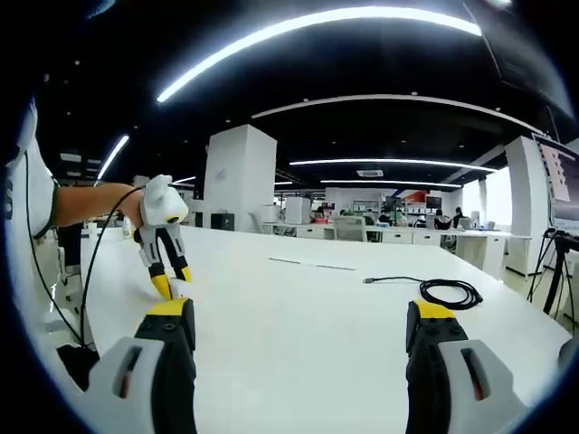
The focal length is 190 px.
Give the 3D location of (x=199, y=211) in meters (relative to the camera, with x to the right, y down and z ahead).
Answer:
(-2.055, -0.191, 3.554)

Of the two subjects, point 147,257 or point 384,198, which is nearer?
point 147,257

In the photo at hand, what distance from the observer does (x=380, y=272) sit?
0.49 m

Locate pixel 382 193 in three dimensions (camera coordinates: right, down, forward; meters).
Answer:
(2.403, -0.794, 5.143)

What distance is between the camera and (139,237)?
0.751 ft

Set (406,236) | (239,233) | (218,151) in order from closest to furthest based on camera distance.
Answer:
1. (239,233)
2. (406,236)
3. (218,151)

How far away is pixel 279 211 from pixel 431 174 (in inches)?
193.03

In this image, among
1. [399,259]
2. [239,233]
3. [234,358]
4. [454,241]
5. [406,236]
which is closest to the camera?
[234,358]

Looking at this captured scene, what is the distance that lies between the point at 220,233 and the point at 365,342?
50.51 inches

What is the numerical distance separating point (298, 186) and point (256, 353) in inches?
208.56

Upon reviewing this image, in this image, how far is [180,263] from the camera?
0.28 m

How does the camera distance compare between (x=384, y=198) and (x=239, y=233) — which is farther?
(x=384, y=198)

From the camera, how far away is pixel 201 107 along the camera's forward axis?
2.52 meters

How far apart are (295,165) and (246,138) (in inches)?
100.99

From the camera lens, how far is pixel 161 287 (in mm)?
233

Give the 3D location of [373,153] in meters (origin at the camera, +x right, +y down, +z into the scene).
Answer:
(1.889, -1.720, 4.422)

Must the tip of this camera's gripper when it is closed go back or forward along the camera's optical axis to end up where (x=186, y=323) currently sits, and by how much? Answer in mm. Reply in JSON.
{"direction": "back", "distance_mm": 50}

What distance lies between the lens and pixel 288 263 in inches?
23.17

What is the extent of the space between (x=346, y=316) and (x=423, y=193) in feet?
19.93

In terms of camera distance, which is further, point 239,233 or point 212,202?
point 212,202

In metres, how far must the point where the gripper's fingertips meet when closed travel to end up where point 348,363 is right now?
0.11

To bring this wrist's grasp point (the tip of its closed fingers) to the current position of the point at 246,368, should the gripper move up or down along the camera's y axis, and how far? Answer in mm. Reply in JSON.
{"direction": "down", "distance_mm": 94}

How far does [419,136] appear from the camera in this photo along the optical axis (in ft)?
10.28

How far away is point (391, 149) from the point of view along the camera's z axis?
4.04m

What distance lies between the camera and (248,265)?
0.55m

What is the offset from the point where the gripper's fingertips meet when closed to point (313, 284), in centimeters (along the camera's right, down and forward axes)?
(2.1, 9.0, 28.8)

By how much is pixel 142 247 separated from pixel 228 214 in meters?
2.96
